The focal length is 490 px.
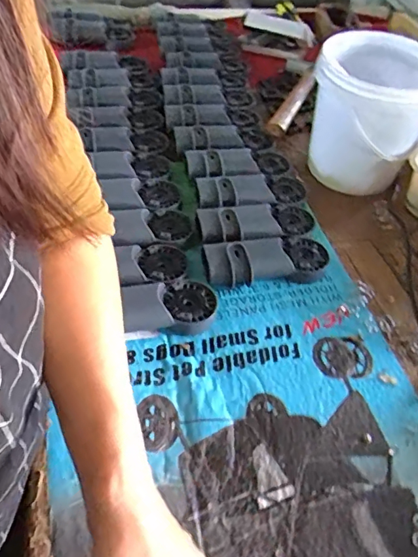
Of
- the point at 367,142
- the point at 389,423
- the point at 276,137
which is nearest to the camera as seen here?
the point at 389,423

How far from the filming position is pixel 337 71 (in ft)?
2.14

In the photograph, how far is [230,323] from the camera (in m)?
0.57

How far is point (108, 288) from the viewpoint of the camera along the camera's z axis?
1.085 feet

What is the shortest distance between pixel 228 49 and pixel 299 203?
0.49 m

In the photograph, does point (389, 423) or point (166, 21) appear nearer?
point (389, 423)

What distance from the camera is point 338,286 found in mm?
625

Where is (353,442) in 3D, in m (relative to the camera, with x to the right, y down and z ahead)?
(0.146, 0.165, 0.482)

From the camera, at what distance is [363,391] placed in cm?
52.4

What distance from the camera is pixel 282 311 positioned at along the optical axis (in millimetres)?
595

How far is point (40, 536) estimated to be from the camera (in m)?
0.40

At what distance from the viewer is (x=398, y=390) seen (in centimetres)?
53.0

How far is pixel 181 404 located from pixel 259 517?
0.13m

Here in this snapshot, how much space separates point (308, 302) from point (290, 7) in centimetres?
82.4

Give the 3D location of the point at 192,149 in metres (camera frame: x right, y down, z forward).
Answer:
(-0.025, -0.195, 0.751)

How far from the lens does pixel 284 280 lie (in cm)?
62.3

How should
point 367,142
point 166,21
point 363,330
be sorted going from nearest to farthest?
point 363,330, point 367,142, point 166,21

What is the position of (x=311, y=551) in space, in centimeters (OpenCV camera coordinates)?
(8.9, 23.7, 41.2)

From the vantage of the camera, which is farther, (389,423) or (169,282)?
(169,282)

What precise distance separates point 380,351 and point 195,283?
232mm

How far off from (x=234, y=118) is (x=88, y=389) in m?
0.66

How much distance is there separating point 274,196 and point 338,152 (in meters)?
0.12
